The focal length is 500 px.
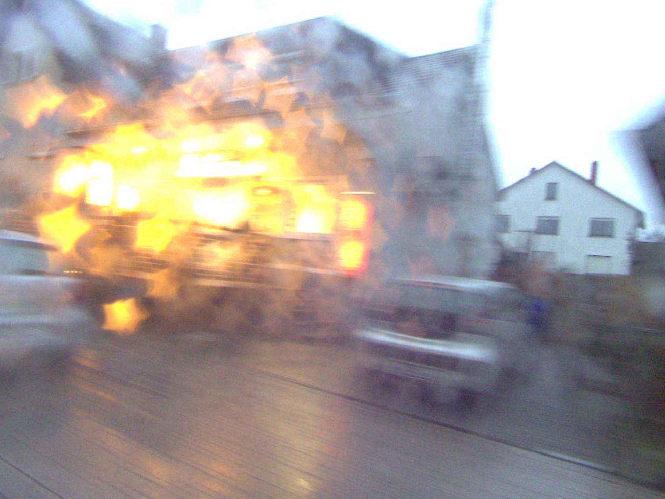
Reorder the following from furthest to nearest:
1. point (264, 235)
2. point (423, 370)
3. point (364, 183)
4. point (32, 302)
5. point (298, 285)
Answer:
1. point (264, 235)
2. point (298, 285)
3. point (364, 183)
4. point (423, 370)
5. point (32, 302)

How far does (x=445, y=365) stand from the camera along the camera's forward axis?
555 centimetres

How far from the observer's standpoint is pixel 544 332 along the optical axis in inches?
539

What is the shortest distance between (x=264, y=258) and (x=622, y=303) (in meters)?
7.11

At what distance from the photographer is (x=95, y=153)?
47.2ft

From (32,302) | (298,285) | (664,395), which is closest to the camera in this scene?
(664,395)

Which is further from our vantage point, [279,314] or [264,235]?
[264,235]

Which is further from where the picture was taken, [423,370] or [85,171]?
[85,171]

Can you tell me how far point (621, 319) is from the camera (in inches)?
382

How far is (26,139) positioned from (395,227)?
48.7ft

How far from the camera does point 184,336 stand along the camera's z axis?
845cm

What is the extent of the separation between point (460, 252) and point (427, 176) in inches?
158

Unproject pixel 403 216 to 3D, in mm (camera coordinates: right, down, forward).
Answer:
(1566, -700, 10932)

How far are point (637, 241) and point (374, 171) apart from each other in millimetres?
34342

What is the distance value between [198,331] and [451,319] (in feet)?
16.3

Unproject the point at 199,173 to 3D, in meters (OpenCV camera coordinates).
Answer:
(-3.26, -1.78, 12.51)

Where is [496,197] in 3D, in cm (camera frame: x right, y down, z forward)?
(538, -162, 1626)

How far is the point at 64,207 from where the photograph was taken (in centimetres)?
1646

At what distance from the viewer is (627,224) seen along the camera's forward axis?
36.5 metres

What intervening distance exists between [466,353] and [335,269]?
16.1ft

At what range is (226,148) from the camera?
1187 centimetres

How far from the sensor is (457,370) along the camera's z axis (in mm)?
5430

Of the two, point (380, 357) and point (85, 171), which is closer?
point (380, 357)
